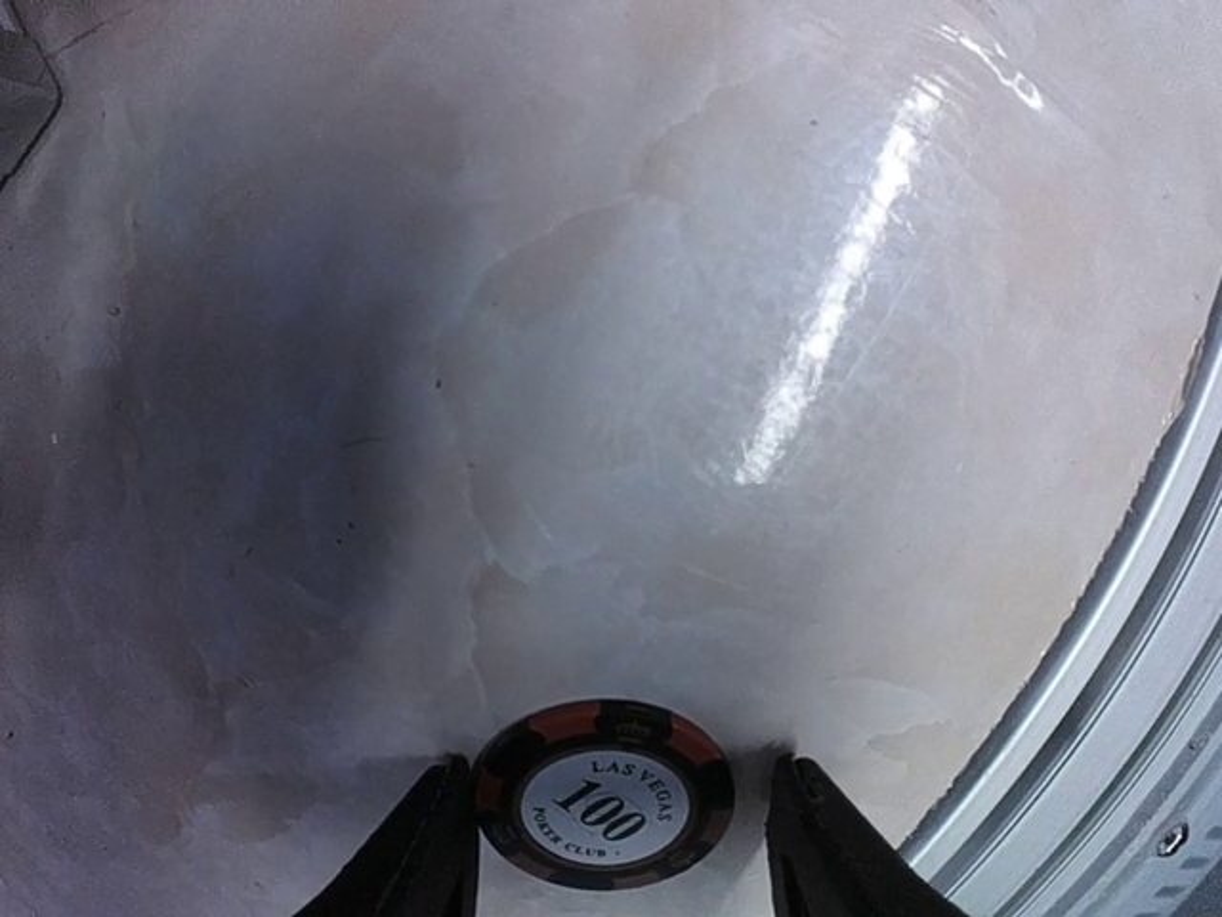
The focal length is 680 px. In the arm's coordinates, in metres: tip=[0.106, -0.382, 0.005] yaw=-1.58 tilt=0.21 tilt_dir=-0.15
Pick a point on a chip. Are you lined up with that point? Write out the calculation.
Chip: pixel (600, 793)
Spot straight below the gripper: (621, 793)
Offset right in the image ≈ -0.003 m
Offset up in the image ≈ 0.001 m
Image right, in the arm's axes = (cos(yaw), sin(yaw)) = (cos(-1.58), sin(-1.58)) = (-0.009, -1.000)
Image up, in the arm's axes = (-sin(yaw), cos(yaw)) = (1.000, -0.009)
Move = offset right × image right + offset up × image up = -0.003 × (-0.009, -1.000) + 0.001 × (1.000, -0.009) = (0.001, 0.003) m
New position = tip + move = (0.106, -0.382) + (0.001, 0.003) = (0.107, -0.379) m
Length of the move = √(0.001² + 0.003²) = 0.003 m
Lined up (within 0.02 m)? 0.003 < 0.02, so yes
